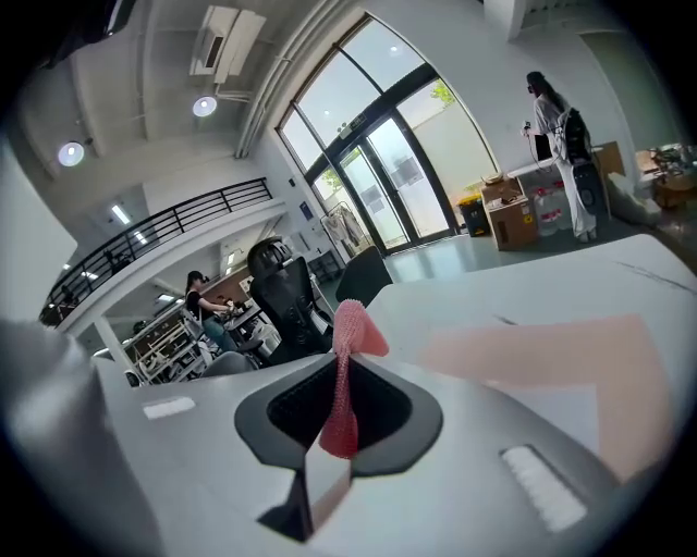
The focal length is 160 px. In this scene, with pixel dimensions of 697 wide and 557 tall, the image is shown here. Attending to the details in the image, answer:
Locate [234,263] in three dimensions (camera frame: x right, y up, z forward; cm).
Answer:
(-444.0, 43.2, 589.7)

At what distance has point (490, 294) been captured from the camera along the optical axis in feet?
0.772

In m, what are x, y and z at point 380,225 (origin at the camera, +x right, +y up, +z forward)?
(0.710, 1.002, 3.272)

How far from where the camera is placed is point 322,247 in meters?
4.147

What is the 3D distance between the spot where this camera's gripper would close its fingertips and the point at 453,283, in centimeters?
32.5

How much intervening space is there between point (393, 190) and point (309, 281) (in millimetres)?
2476

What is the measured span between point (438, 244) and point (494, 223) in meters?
1.237

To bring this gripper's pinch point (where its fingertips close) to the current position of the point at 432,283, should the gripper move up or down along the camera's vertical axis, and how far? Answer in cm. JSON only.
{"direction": "up", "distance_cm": 3.2}

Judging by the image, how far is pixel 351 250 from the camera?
12.944 feet

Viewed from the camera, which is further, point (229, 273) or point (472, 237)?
point (229, 273)

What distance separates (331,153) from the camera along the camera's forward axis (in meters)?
2.957

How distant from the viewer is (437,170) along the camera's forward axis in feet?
6.913

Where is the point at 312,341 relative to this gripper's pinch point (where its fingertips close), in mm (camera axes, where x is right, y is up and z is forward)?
(-201, -356, 861)

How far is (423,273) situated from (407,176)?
167.0cm

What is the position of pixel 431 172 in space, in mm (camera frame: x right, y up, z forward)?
(1330, 1585, 2158)

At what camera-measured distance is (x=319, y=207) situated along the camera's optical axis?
12.360 ft

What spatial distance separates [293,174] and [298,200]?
0.642m

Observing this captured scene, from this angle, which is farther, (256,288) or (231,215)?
(231,215)

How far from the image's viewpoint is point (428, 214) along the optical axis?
101.51 inches

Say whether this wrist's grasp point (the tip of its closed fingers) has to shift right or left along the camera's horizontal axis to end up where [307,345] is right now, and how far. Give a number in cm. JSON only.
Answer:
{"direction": "left", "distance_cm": 22.7}

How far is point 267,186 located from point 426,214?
14.171ft

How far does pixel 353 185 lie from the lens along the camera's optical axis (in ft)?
10.312

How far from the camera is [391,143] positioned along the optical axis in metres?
2.278

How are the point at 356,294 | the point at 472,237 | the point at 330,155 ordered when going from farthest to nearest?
1. the point at 330,155
2. the point at 472,237
3. the point at 356,294

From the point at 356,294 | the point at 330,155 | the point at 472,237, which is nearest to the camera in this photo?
the point at 356,294

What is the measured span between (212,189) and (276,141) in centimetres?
201.2

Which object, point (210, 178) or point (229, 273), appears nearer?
point (210, 178)
